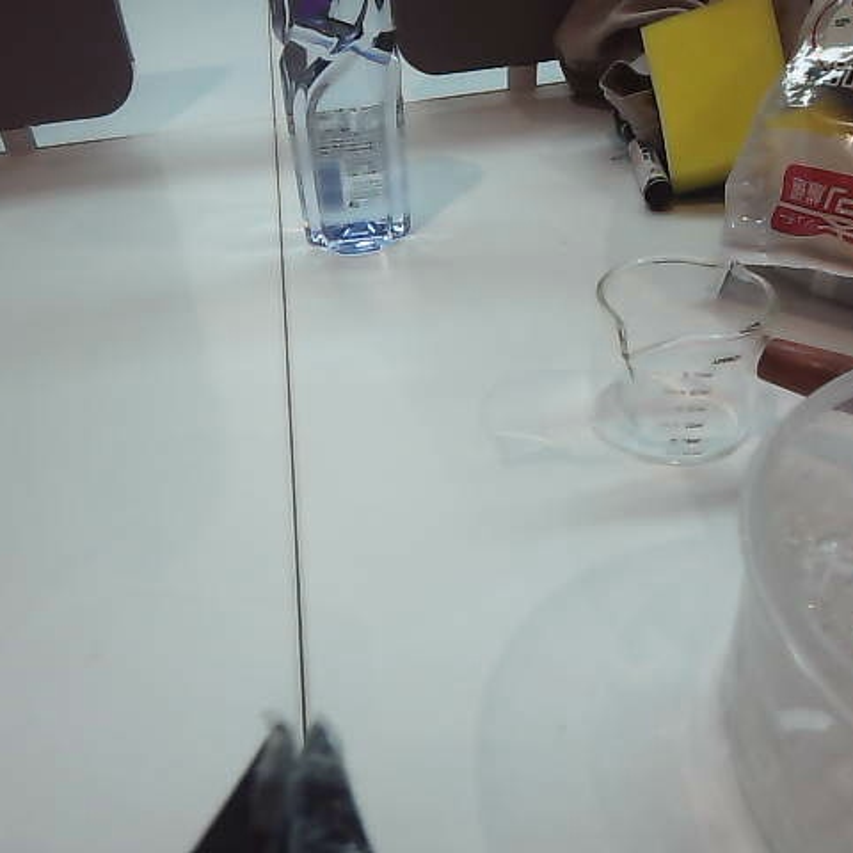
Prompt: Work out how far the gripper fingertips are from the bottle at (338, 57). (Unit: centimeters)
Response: Distance from the claw tips to the bottle is estimated at 36.6 cm.

